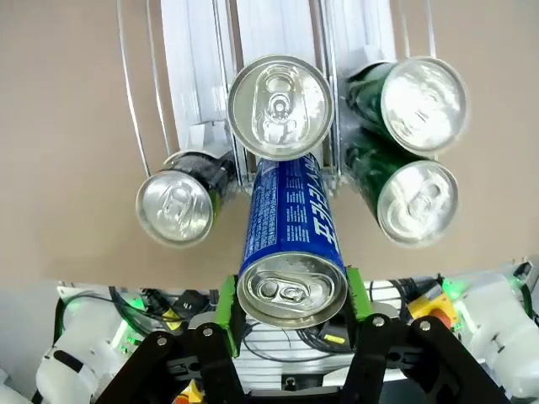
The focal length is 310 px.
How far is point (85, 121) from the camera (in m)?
0.290
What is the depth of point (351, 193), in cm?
30.3
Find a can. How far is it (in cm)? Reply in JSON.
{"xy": [280, 107], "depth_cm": 14.0}
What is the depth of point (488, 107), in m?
0.255
